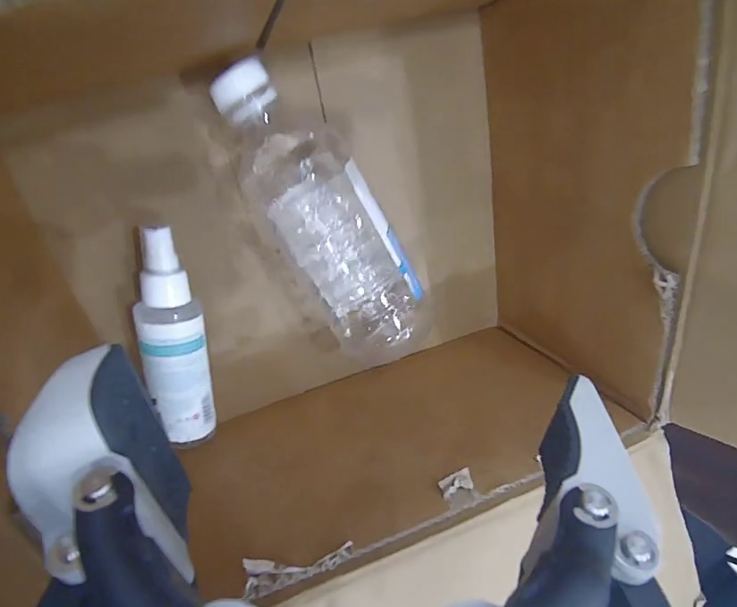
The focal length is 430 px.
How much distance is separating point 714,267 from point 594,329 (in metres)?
0.076

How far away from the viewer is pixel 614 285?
9.27 inches

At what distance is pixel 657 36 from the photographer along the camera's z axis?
18.2 cm

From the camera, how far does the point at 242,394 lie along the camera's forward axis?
1.020 ft

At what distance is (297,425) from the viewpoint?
0.974 feet

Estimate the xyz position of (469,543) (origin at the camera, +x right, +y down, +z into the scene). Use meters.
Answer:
(0.052, 0.122, 0.204)

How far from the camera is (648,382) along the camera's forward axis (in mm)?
228

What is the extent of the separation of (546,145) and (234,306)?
218 mm

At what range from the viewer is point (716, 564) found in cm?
124.3

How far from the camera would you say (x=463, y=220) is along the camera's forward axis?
0.324 metres

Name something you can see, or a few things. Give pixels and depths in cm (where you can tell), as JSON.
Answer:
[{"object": "small spray bottle", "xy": [173, 328], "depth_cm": 24.5}, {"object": "water bottle", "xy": [326, 239]}]

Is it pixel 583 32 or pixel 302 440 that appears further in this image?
pixel 302 440

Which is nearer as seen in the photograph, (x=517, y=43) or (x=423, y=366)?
(x=517, y=43)

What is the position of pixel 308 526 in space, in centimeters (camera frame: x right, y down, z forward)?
(-3.4, 12.5, 22.5)

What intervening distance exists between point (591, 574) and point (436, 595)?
0.166 meters

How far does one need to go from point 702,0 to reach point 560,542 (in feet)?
0.653

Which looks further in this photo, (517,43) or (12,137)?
(517,43)

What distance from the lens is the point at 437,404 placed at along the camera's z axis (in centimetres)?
28.7
